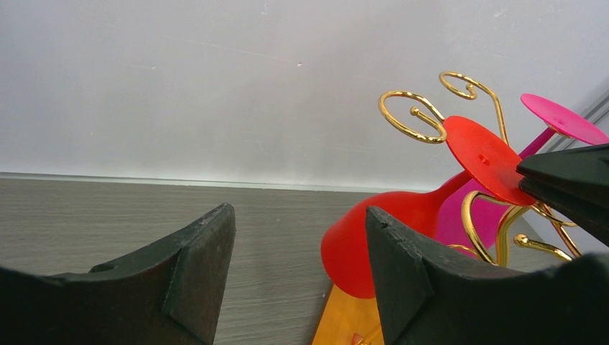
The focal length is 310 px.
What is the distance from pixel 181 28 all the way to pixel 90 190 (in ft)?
0.888

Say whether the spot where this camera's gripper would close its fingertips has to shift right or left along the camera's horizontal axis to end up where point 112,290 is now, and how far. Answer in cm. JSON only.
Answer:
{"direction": "left", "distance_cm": 3.2}

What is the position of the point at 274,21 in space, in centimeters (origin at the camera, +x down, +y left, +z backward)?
(-19.6, 3.8, -39.7)

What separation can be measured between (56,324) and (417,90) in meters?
0.572

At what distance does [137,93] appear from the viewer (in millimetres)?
416

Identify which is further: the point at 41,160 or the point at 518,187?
the point at 41,160

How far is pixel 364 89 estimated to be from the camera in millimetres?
509

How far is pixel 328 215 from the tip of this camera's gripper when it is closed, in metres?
0.437

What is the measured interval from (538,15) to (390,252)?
58.9 centimetres

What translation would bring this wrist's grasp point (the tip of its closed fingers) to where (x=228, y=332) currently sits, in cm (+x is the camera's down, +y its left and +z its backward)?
(17.5, 9.0, -22.8)

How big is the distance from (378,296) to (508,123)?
71.1cm

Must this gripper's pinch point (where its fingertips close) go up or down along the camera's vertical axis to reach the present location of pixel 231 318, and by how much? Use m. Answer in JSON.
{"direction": "down", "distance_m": 0.163}

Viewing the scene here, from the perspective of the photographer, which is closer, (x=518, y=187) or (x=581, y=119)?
(x=518, y=187)

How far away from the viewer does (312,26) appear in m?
0.414

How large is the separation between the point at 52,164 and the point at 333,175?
1.547 feet

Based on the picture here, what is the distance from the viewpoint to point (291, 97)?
0.484 metres

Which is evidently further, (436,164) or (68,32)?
(436,164)

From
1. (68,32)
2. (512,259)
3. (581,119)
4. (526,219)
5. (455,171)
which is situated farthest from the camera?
(526,219)

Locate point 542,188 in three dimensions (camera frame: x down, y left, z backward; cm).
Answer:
(0.8, -14.0, -18.0)

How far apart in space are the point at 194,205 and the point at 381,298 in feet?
1.406

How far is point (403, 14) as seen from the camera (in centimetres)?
43.5

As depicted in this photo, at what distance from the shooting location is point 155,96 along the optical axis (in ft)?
1.395

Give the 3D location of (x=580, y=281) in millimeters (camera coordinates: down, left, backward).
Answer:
(13, -34, -38)

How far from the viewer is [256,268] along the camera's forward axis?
0.452 m

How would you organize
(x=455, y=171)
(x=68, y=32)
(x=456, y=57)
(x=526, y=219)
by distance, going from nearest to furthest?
(x=68, y=32), (x=456, y=57), (x=455, y=171), (x=526, y=219)

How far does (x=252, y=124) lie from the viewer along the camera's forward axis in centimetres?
50.1

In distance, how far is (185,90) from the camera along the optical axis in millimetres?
430
